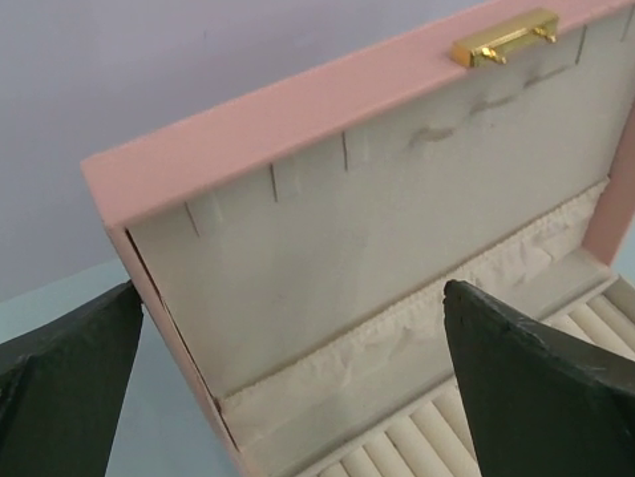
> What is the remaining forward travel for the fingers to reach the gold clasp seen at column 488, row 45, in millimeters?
About 39 mm, forward only.
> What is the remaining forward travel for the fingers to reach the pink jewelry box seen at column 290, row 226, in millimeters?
About 23 mm, forward only.
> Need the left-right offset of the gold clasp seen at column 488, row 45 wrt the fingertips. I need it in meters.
Approximately 0.05 m to the right.
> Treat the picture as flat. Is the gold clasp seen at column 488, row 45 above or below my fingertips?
The gold clasp seen at column 488, row 45 appears above the fingertips in the picture.
